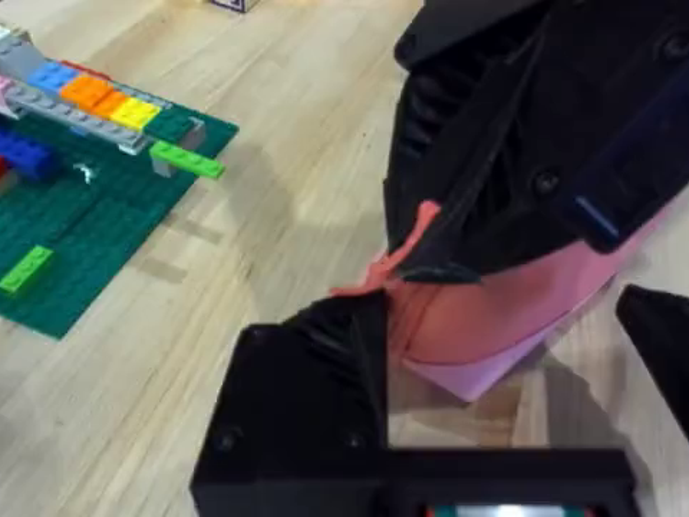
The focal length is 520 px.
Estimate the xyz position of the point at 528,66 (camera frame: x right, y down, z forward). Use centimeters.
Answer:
(4.6, -4.7, 12.6)

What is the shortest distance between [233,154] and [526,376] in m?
0.208

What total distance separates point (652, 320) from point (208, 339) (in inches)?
7.25

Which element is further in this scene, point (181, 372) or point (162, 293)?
point (162, 293)

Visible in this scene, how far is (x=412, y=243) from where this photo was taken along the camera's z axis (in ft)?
0.527

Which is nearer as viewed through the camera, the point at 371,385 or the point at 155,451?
the point at 371,385

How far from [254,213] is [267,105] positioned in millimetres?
95

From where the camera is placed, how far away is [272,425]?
13.0 centimetres

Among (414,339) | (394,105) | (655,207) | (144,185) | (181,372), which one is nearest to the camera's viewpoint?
(655,207)

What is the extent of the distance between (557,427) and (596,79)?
0.177m

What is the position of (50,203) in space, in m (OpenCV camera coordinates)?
(-0.147, -0.028, 0.276)

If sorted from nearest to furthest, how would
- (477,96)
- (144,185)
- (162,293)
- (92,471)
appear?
1. (477,96)
2. (92,471)
3. (162,293)
4. (144,185)

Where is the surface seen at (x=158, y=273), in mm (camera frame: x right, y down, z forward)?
(-90, 7, 264)

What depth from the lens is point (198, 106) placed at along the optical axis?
1.119 feet

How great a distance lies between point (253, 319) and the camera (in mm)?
253

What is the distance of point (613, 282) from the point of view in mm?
289

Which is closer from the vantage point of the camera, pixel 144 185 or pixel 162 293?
pixel 162 293

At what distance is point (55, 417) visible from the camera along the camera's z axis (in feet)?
0.716

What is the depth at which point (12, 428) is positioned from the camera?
21.4 centimetres

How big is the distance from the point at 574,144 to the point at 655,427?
0.637 ft

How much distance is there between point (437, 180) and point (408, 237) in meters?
0.020

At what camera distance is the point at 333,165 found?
1.058 feet

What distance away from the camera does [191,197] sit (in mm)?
295
